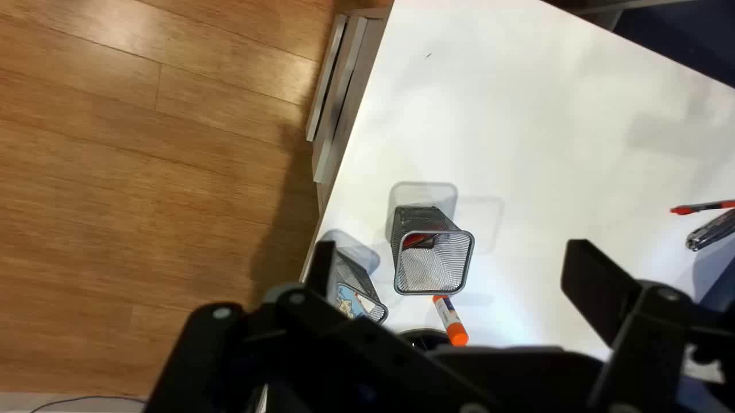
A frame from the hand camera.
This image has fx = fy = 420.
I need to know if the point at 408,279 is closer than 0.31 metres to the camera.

No.

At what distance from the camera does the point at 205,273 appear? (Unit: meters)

1.4 metres.

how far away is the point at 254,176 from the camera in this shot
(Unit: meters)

1.3 metres.

